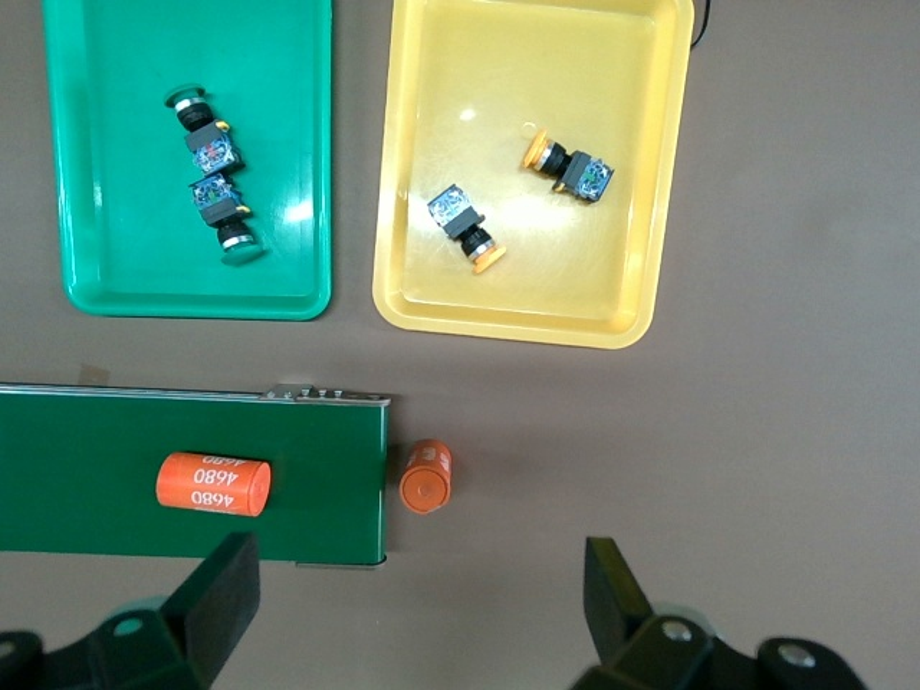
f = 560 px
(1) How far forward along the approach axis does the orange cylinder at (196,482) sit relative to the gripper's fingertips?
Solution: 12.0 inches
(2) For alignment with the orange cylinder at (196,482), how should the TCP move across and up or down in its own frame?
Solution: 8.5 inches left, 3.6 inches down
